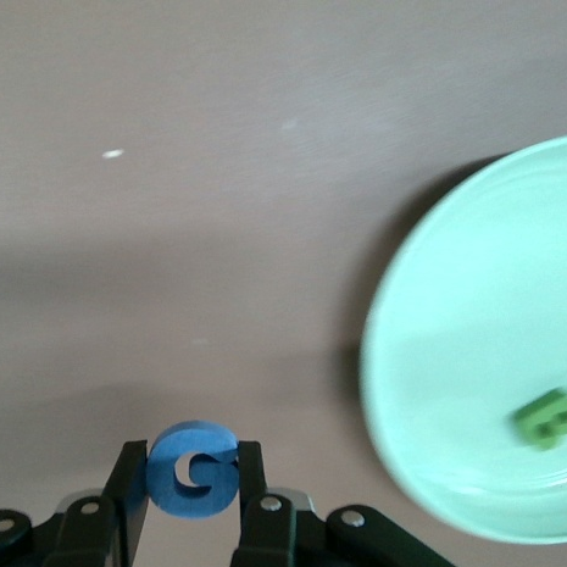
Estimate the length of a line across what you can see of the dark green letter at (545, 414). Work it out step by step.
Physical size ≈ 2.2 cm
Opposite edges: (536, 399), (559, 436)
Size in the image = √((559 - 536)² + (436 - 399)²) = 44 px
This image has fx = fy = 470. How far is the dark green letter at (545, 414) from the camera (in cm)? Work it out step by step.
Depth = focal length × physical size / size in the image = 470 × 2.2 / 44 = 23.5 cm
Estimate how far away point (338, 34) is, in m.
0.210
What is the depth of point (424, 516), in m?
0.258
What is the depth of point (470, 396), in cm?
24.0
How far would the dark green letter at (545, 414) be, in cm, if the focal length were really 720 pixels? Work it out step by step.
Depth = focal length × physical size / size in the image = 720 × 2.2 / 44 = 36.0 cm
